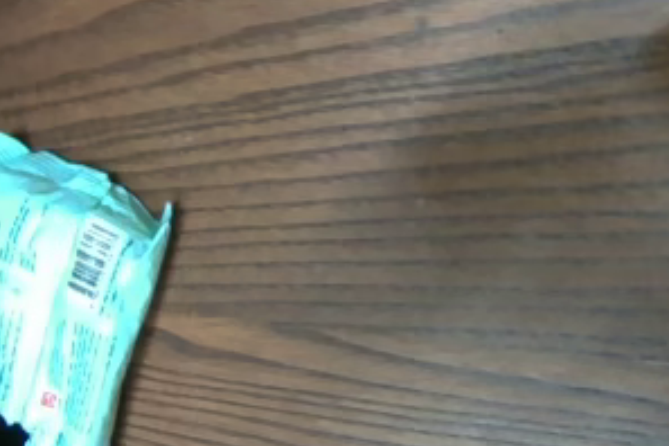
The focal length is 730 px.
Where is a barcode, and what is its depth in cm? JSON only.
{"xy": [102, 239], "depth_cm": 25.2}
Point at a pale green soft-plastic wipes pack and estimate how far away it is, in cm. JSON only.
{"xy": [57, 251], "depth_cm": 25.4}
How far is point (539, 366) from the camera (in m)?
0.228
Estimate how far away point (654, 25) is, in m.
0.204
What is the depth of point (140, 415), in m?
0.274
